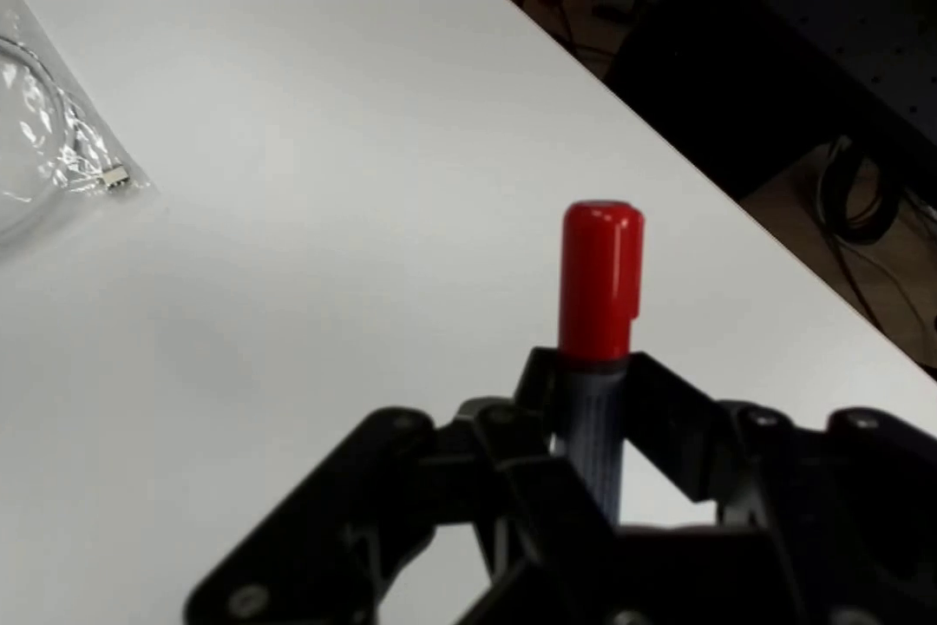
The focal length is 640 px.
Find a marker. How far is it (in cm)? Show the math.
Pixel: (602, 224)
Endpoints: (560, 360), (628, 363)
Size in pixels = √((628 - 560)² + (363 - 360)²) = 68 px
True size ≈ 1.7 cm
Depth = focal length × true size / size in pixels = 640 × 1.7 / 68 = 16.0 cm
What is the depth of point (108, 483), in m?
0.343
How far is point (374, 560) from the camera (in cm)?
9.1
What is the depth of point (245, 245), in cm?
38.0
